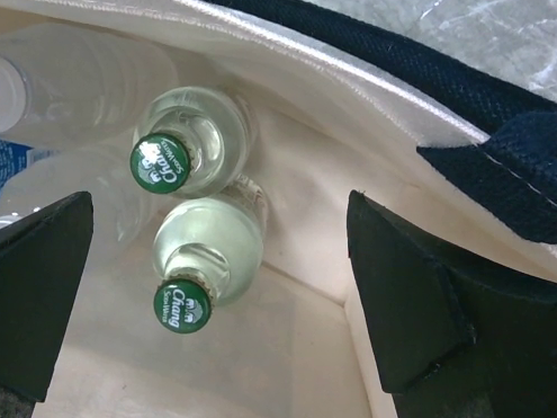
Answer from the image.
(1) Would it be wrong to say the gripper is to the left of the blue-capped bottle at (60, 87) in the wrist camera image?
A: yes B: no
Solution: A
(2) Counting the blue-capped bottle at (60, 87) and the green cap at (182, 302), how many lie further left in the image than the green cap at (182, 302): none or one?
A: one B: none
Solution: A
